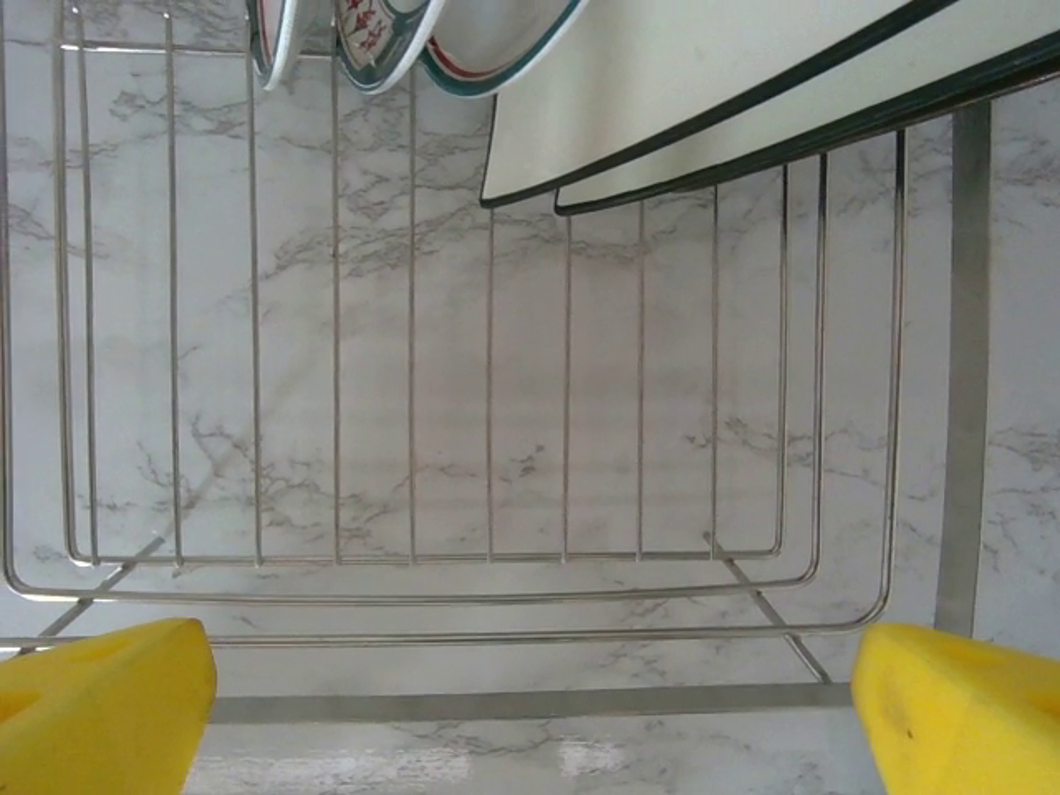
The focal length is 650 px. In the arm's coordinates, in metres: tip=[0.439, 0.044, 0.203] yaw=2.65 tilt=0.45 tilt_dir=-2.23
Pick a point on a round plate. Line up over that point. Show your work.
Round plate: pixel (385, 33)
Spot straight below the gripper: (500, 490)
Gap right in the picture: about -0.042 m
Gap up in the picture: about 0.163 m
Picture right, in the arm's axes = (cos(yaw), sin(yaw)) = (cos(2.65), sin(2.65)) = (-0.882, 0.472)
Picture up, in the arm's axes = (-sin(yaw), cos(yaw)) = (-0.472, -0.882)
Move = gap right * picture right + gap up * picture up = -0.042 * (-0.882, 0.472) + 0.163 * (-0.472, -0.882) = (-0.040, -0.164) m
New position = tip + move = (0.439, 0.044) + (-0.040, -0.164) = (0.399, -0.120) m
Distance to move = sqrt((-0.040)^2 + (-0.164)^2) = 0.169 m
Lined up before moving (within 0.02 m)? 0.169 >= 0.02, so no
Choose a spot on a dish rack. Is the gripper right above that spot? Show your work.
Dish rack: pixel (168, 550)
Spot straight below the gripper: (500, 490)
Gap right in the picture: about -0.140 m
Gap up in the picture: about -0.026 m
Picture right, in the arm's axes = (cos(yaw), sin(yaw)) = (cos(2.65), sin(2.65)) = (-0.882, 0.472)
Picture up, in the arm's axes = (-sin(yaw), cos(yaw)) = (-0.472, -0.882)
Move = gap right * picture right + gap up * picture up = -0.140 * (-0.882, 0.472) + (-0.026) * (-0.472, -0.882) = (0.136, -0.043) m
New position = tip + move = (0.439, 0.044) + (0.136, -0.043) = (0.575, 0.001) m
Distance to move = sqrt(0.136^2 + (-0.043)^2) = 0.143 m
Lined up (within 0.02 m)? 0.143 >= 0.02, so no
